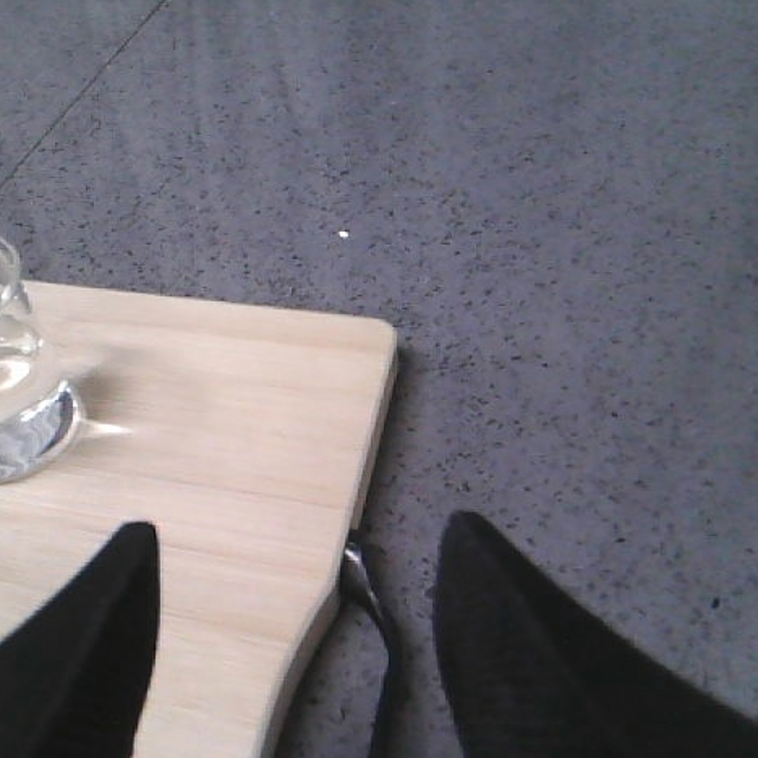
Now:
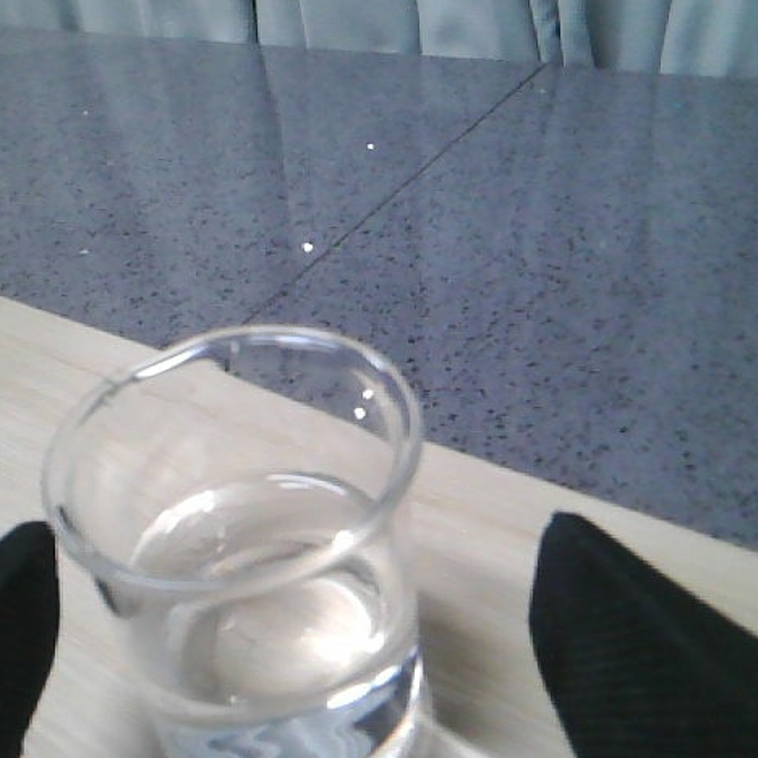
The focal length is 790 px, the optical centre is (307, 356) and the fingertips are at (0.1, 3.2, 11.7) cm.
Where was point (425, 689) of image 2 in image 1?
[81, 406]
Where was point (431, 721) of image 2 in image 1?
[84, 419]
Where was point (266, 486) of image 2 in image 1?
out of view
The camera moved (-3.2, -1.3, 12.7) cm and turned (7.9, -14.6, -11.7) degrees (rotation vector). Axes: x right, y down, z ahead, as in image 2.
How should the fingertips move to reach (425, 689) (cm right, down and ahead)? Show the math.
Same point in image 1: (81, 406)
Lens distortion: small
Corrected for the turn = (81, 406) rotated by (-7.9, 14.6, 11.7) degrees = (269, 487)
Parallax in y = 487 - 689 = -202 px
Pixels from centre = 487 - 356 = 131 px
Depth = (focal length × move down - pixels from centre × move ahead) / parallax = (790 × (-1.3) - 131 × 12.7) / (-202) = (-1027 - 1663.7) / (-202) = -2690.7 / (-202) = 13.3 cm
Right of the camera = (x - centre x) × depth / focal length = (425 - 307) × 13.3 / 790 = 2.0 cm
Down from the camera = (y - centre y) × depth / focal length = (689 - 356) × 13.3 / 790 = 5.6 cm
Offset = (right, down, depth) - fingertips = (2.0, 5.6, 13.3) - (0.1, 3.2, 11.7) = (1.9, 2.4, 1.6) cm
Would closing now pinch that exact spot? no
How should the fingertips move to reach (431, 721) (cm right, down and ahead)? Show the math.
Same point in image 1: (84, 419)
Lens distortion: small
Corrected for the turn = (84, 419) rotated by (-7.9, 14.6, 11.7) degrees = (269, 500)
Parallax in y = 500 - 721 = -221 px
Pixels from centre = 500 - 356 = 144 px
Depth = (focal length × move down - pixels from centre × move ahead) / parallax = (790 × (-1.3) - 144 × 12.7) / (-221) = (-1027 - 1828.8) / (-221) = -2855.8 / (-221) = 12.9 cm
Right of the camera = (x - centre x) × depth / focal length = (431 - 307) × 12.9 / 790 = 2.0 cm
Down from the camera = (y - centre y) × depth / focal length = (721 - 356) × 12.9 / 790 = 6.0 cm
Offset = (right, down, depth) - fingertips = (2.0, 6.0, 12.9) - (0.1, 3.2, 11.7) = (1.9, 2.8, 1.2) cm
Would closing now pinch that exact spot? no
